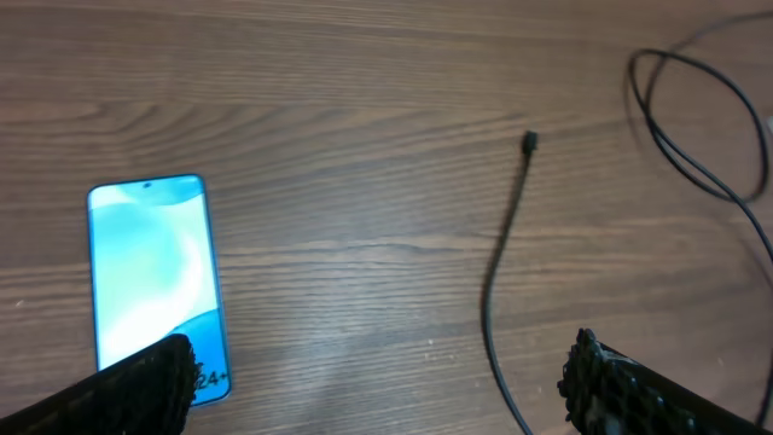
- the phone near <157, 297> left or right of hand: left
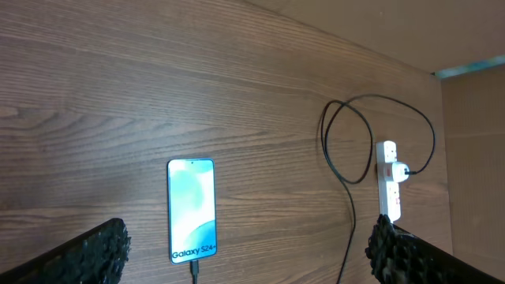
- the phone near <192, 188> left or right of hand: left
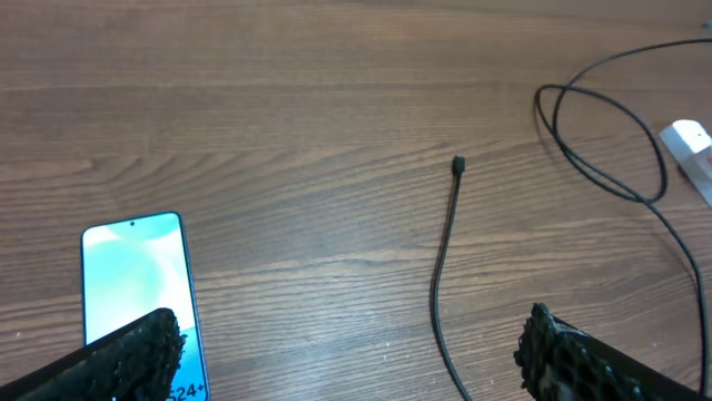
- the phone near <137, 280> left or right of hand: left
